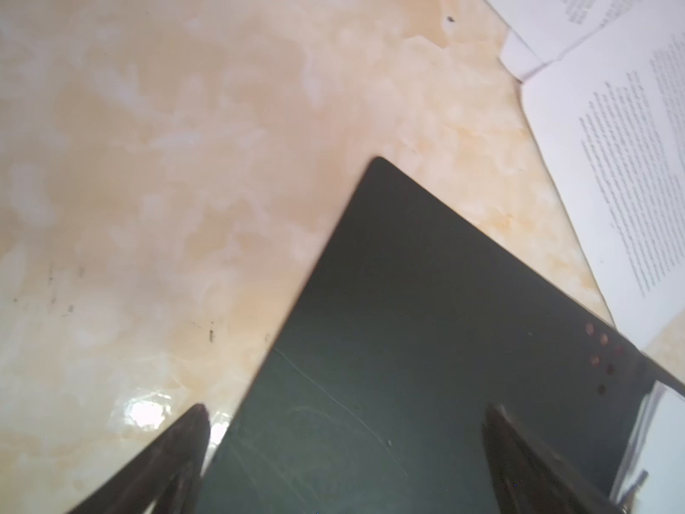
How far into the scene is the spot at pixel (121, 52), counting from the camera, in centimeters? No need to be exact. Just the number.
13
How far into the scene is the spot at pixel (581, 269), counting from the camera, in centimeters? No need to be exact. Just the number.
20
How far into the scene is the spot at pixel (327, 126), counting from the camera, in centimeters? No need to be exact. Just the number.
15
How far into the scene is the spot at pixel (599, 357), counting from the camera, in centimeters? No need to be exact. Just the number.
20
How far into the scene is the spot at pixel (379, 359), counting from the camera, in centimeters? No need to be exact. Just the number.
16
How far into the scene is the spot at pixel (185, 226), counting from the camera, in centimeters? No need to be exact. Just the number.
14
